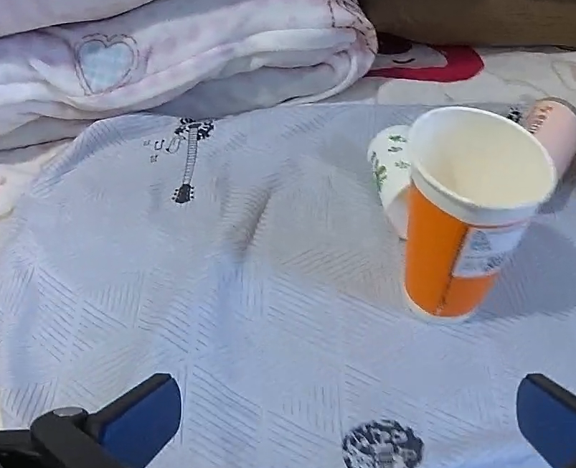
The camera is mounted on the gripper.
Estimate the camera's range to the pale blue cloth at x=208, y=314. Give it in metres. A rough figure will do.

0.37 metres

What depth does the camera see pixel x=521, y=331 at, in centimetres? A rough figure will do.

35 centimetres

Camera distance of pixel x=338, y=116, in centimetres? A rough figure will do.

51 centimetres

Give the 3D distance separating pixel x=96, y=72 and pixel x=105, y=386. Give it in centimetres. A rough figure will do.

31 centimetres

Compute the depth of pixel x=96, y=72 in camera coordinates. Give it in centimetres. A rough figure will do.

49 centimetres

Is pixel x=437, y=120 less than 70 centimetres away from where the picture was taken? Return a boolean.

true

